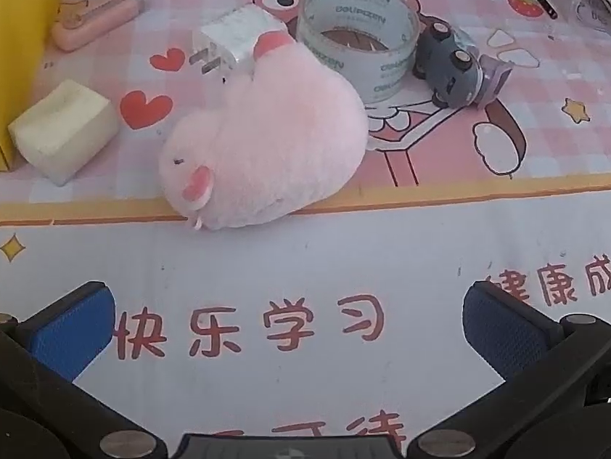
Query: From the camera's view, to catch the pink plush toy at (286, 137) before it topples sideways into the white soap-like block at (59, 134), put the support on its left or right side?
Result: left
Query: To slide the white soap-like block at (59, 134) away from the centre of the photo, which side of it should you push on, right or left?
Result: right
